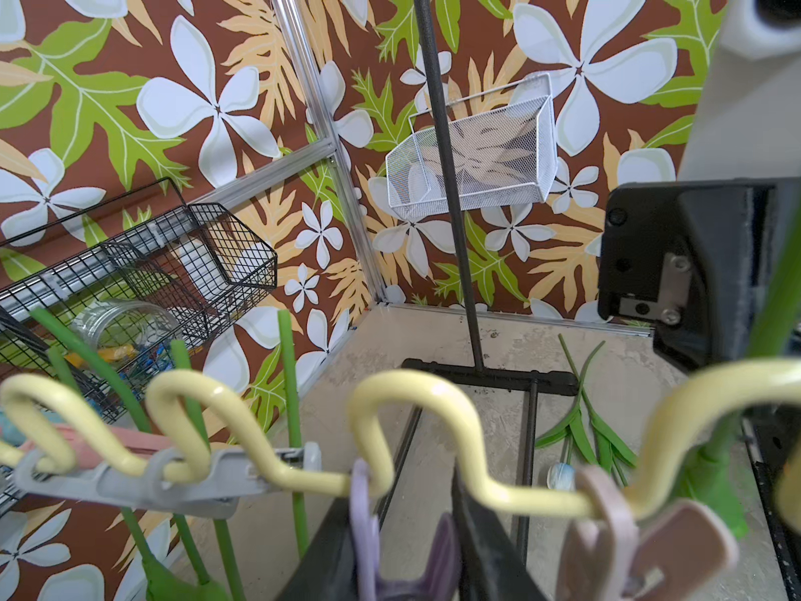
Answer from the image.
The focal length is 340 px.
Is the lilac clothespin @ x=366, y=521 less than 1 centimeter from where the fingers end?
No
